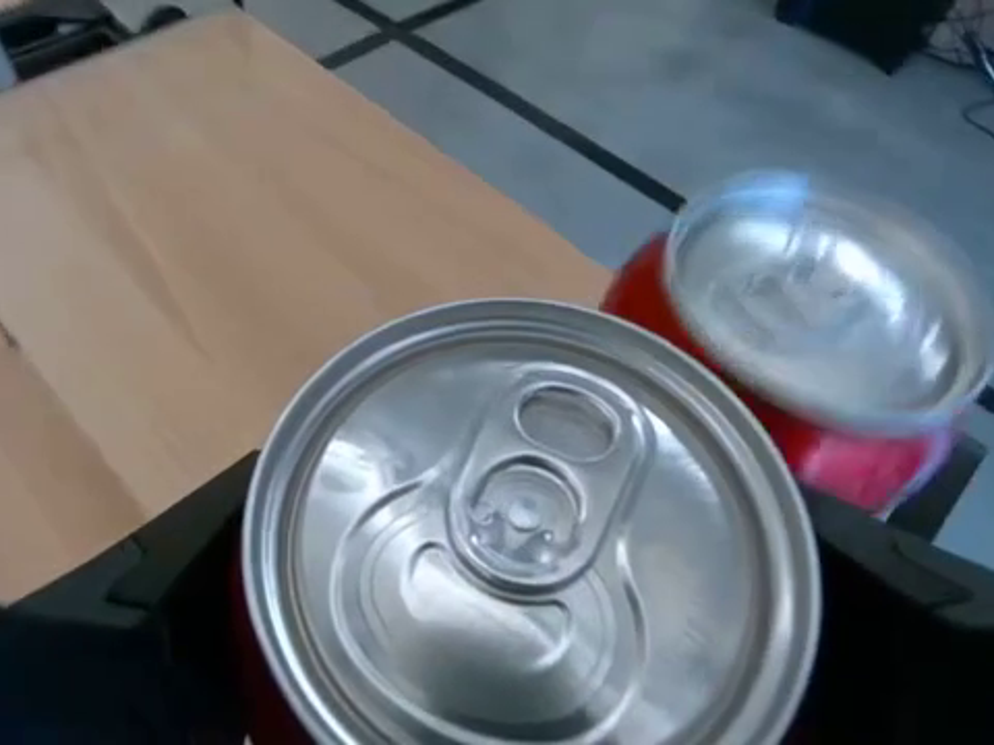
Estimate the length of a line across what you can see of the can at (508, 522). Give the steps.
True size: about 5.6 cm
Endpoints: (245, 522), (808, 522)
Size in pixels = 808 - 245 = 563 px
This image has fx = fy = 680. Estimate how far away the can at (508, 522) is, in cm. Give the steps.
Depth = focal length * true size / size in pixels = 680 * 5.6 / 563 = 6.8 cm
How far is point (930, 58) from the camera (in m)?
2.036
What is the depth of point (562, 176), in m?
1.668
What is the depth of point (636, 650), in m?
0.060
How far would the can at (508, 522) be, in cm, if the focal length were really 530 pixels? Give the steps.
Depth = focal length * true size / size in pixels = 530 * 5.6 / 563 = 5.3 cm
